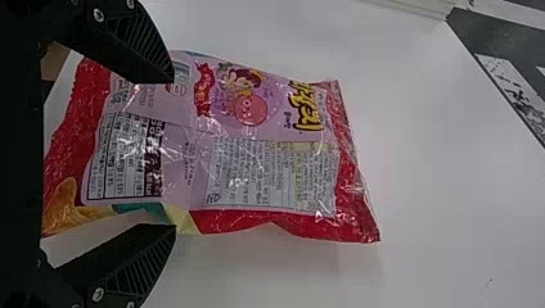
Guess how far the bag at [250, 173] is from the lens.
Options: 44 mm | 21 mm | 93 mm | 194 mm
194 mm
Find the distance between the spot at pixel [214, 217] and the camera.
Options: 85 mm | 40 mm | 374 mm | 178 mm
178 mm
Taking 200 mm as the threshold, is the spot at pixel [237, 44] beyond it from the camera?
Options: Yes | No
Yes
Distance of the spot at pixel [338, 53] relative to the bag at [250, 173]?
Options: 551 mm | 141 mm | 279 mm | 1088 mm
279 mm
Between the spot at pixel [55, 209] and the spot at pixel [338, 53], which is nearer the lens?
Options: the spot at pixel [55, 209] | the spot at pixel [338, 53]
the spot at pixel [55, 209]
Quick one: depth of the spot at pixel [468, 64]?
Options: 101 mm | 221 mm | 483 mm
483 mm
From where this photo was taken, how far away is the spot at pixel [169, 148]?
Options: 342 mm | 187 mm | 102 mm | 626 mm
187 mm
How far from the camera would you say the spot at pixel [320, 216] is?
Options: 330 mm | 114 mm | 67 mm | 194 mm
194 mm
